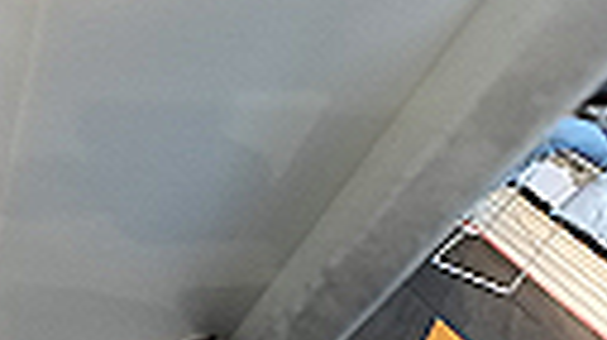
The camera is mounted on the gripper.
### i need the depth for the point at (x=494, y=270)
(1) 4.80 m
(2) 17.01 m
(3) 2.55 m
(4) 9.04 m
3

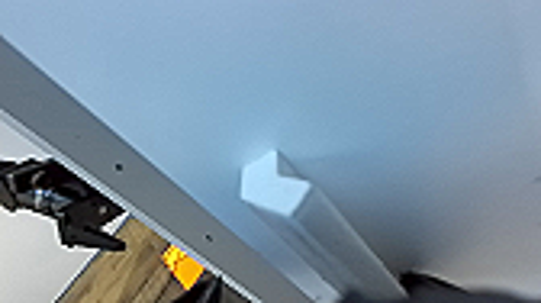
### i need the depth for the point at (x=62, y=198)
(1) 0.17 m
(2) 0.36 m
2

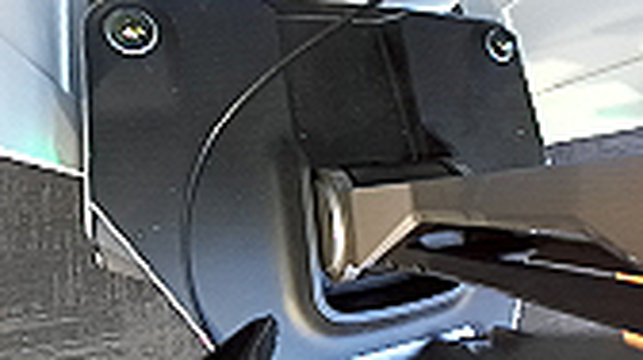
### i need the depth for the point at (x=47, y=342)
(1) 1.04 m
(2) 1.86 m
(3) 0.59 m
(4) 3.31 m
3

